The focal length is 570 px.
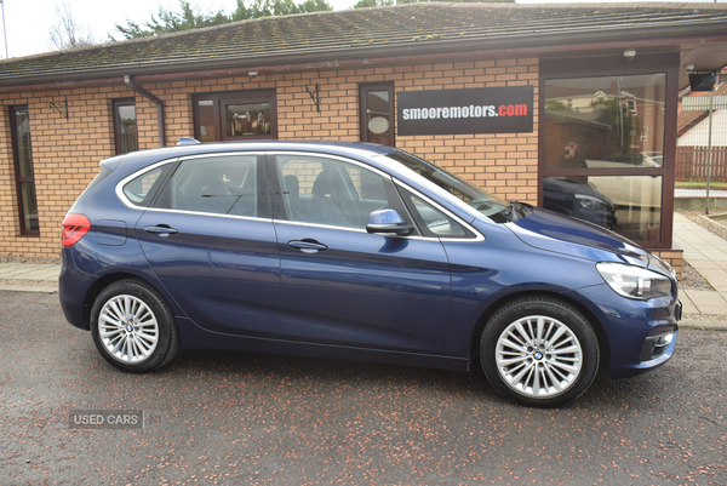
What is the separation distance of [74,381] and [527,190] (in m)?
5.68

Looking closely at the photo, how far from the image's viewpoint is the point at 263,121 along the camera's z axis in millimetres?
8602

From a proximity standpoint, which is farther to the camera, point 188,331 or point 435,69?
point 435,69

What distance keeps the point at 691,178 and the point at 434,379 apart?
87.0 ft

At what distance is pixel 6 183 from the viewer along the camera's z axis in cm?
980

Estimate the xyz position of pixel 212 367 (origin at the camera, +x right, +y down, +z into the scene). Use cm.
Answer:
(-118, 97, 444)

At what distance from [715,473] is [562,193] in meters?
5.17

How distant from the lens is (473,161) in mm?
7629

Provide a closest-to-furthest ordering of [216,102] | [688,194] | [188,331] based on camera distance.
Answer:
[188,331]
[216,102]
[688,194]

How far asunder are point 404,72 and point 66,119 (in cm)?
565

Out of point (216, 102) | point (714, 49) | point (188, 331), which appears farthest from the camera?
point (216, 102)

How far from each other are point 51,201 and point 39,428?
7.14 meters

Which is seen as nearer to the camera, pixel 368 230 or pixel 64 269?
pixel 368 230

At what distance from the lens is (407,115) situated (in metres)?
7.78

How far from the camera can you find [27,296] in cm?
701

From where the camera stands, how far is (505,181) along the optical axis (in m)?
7.55

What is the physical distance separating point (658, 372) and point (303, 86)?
5.96m

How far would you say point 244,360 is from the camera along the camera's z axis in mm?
4605

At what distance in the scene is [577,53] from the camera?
7020mm

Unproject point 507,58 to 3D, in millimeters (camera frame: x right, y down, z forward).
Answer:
(1848, -2371, 7328)

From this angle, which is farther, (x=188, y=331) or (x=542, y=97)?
(x=542, y=97)

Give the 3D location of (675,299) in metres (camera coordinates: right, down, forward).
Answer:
(2.01, 0.37, 3.66)

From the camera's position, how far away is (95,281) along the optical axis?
429 centimetres
